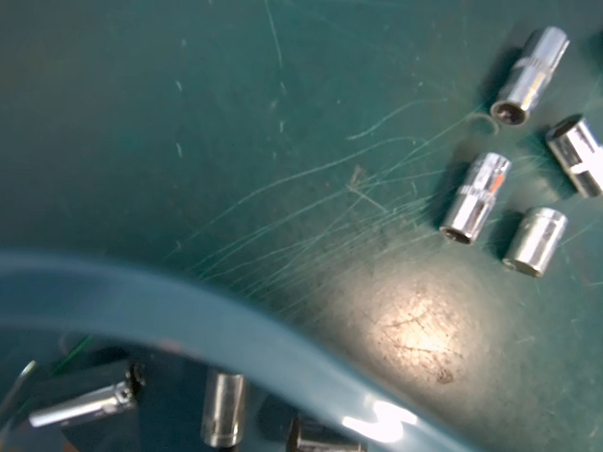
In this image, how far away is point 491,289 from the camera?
10.8 cm

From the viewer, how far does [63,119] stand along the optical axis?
0.279 feet

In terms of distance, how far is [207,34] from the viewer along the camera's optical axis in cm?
8.9

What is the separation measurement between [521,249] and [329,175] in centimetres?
6.8

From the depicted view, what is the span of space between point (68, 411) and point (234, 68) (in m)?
0.092

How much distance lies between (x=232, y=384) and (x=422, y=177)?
7.8 cm

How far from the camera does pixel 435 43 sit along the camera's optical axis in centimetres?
10.0

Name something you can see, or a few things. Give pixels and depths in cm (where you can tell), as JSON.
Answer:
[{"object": "storage box", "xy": [189, 304]}, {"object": "scratched tabletop", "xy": [164, 113], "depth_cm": 8.9}]

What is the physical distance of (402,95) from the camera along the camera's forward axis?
99 mm

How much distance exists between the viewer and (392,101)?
9.8cm

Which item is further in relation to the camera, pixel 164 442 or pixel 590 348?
pixel 590 348

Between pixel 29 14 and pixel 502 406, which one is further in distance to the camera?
pixel 502 406

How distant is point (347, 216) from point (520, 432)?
0.102m

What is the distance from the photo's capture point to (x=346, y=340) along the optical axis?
0.100m

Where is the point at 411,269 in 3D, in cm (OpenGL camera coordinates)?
(3.5, -1.3, -10.2)

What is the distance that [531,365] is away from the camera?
0.372ft

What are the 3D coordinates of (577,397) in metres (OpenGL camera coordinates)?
(0.108, -0.062, -0.118)
